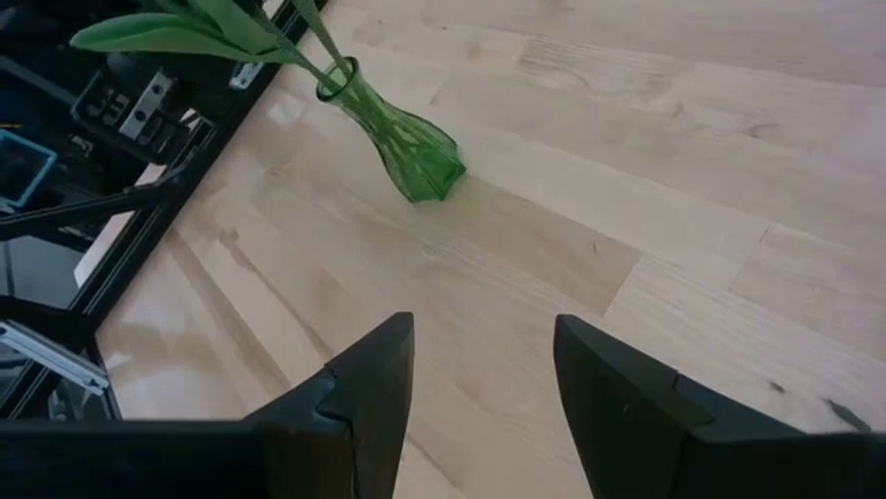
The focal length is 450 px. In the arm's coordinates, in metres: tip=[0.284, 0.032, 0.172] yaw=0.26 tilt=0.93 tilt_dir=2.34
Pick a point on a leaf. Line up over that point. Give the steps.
Leaf: at (244, 33)
Spot straight below the gripper: (639, 396)
Error right in the picture ~ -0.147 m
Error up in the picture ~ 0.190 m
Picture right, in the arm's axes = (cos(yaw), sin(yaw)) = (cos(0.26), sin(0.26)) = (0.966, 0.257)
Picture up, in the arm's axes = (-sin(yaw), cos(yaw)) = (-0.257, 0.966)
Move = error right * picture right + error up * picture up = -0.147 * (0.966, 0.257) + 0.190 * (-0.257, 0.966) = (-0.191, 0.146) m
Target = tip + move = (0.284, 0.032) + (-0.191, 0.146) = (0.093, 0.178) m
Length of the move = sqrt((-0.191)**2 + 0.146**2) = 0.240 m
Lined up before the move (within 0.02 m)? 0.240 >= 0.02, so no
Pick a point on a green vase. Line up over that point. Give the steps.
Green vase: at (417, 147)
Spot straight below the gripper: (639, 396)
Error right in the picture ~ -0.119 m
Error up in the picture ~ 0.182 m
Picture right, in the arm's axes = (cos(yaw), sin(yaw)) = (cos(0.26), sin(0.26)) = (0.966, 0.257)
Picture up, in the arm's axes = (-sin(yaw), cos(yaw)) = (-0.257, 0.966)
Move = error right * picture right + error up * picture up = -0.119 * (0.966, 0.257) + 0.182 * (-0.257, 0.966) = (-0.162, 0.145) m
Target = tip + move = (0.284, 0.032) + (-0.162, 0.145) = (0.122, 0.177) m
Length of the move = sqrt((-0.162)**2 + 0.145**2) = 0.217 m
Lined up before the move (within 0.02 m)? 0.217 >= 0.02, so no
